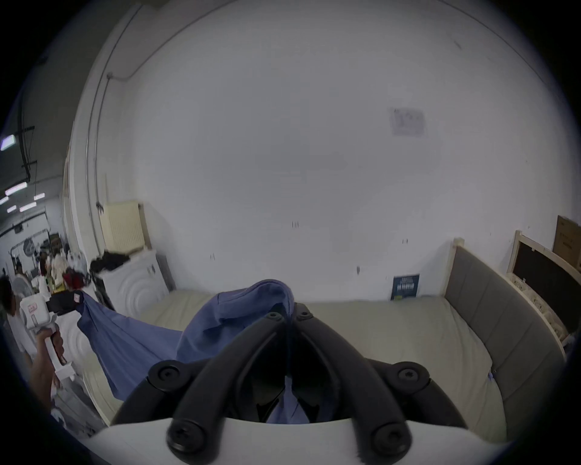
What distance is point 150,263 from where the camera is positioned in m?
1.127

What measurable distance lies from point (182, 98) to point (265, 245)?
4.333 ft

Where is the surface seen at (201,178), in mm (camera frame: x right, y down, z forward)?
(-598, -364, 1021)

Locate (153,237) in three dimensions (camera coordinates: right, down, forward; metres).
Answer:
(-1.338, 0.049, 1.328)

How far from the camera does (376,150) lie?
0.746 meters

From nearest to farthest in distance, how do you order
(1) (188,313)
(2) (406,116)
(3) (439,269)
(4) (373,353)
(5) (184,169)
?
(4) (373,353), (2) (406,116), (3) (439,269), (1) (188,313), (5) (184,169)

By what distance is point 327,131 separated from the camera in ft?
2.554

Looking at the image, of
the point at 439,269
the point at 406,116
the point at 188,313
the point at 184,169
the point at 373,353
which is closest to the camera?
the point at 373,353

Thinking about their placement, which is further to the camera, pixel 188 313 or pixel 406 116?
pixel 188 313

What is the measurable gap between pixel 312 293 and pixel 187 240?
101.5 centimetres

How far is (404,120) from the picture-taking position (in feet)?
2.146

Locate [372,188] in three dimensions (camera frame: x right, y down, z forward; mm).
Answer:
(420, -229, 803)

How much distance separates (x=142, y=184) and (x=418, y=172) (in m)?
2.168

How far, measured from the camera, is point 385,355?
20.36 inches

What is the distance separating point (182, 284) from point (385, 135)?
190.3 centimetres

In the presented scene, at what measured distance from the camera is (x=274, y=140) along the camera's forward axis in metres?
0.855

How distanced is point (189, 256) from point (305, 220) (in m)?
0.983

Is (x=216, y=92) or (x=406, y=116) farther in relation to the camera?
(x=216, y=92)

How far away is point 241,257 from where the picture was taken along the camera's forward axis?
3.586 ft

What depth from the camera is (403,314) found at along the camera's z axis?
72.2 cm

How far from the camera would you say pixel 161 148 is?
104.7 centimetres

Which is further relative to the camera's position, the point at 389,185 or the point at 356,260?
the point at 356,260

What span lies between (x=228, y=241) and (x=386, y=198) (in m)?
0.982
